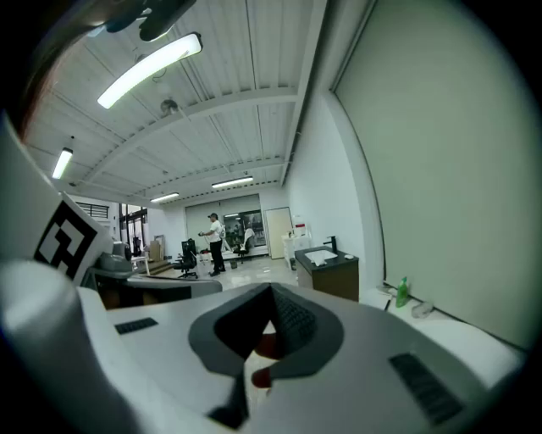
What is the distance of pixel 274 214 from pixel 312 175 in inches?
100.88

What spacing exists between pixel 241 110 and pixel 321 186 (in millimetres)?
1547

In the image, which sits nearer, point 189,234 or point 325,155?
point 325,155

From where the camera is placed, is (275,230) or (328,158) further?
(275,230)

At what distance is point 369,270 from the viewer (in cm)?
89.1

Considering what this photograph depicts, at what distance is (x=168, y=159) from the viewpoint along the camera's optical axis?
6.707 ft

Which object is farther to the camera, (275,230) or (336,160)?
(275,230)

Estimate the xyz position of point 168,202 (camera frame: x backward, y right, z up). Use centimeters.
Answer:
(-417.3, -412.7, 67.0)

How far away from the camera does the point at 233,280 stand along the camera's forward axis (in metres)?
2.652

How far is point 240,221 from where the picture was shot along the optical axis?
431.4 cm

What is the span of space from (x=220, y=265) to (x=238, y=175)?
2626mm

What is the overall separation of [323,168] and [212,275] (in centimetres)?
345.7

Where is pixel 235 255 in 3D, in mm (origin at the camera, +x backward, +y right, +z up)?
(-4416, -1410, -1314)

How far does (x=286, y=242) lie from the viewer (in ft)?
10.050

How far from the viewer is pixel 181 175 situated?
277.5 centimetres

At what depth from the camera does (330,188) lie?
1.356m

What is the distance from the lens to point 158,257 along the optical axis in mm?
4114

